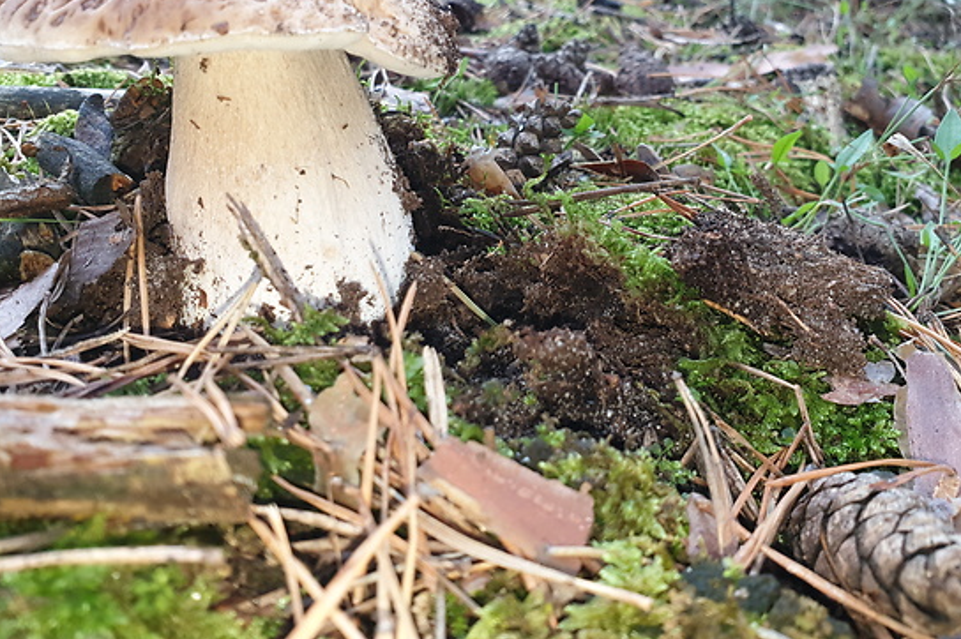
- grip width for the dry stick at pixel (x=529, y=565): 0.3 cm
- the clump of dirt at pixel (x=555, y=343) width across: 8.6 cm
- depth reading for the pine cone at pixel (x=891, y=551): 23.2 cm
